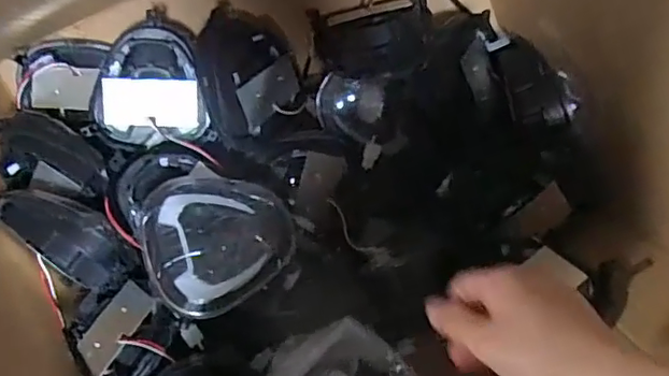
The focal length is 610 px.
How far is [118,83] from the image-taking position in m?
0.66

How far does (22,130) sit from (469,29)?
514 millimetres

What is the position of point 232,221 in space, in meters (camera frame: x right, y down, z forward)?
(-0.102, 0.034, 0.605)

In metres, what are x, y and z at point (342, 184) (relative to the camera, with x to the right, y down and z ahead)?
(0.009, -0.004, 0.739)

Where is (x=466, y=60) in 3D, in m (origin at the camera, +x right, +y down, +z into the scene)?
(0.150, -0.146, 0.710)

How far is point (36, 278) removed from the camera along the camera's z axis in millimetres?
630

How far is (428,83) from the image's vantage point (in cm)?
70.6

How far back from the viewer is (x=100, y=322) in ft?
2.04

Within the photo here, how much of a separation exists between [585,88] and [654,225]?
0.517ft

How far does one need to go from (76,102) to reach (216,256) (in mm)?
285

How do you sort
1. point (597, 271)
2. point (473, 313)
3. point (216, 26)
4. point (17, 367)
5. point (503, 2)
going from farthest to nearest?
1. point (503, 2)
2. point (216, 26)
3. point (597, 271)
4. point (17, 367)
5. point (473, 313)

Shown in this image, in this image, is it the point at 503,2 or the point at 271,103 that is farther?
the point at 503,2

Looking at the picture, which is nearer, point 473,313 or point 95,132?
point 473,313

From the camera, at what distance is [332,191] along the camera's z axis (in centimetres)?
73.6

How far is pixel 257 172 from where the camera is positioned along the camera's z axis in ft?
2.31

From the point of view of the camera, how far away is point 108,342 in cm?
61.3

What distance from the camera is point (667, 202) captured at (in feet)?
1.94

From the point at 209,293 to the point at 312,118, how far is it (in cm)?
27.1

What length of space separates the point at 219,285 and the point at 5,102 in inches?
15.00

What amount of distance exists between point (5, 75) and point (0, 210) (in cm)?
21.0

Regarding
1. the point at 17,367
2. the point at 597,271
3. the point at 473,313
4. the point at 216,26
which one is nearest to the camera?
the point at 473,313

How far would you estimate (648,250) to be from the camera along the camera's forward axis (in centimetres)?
63.7
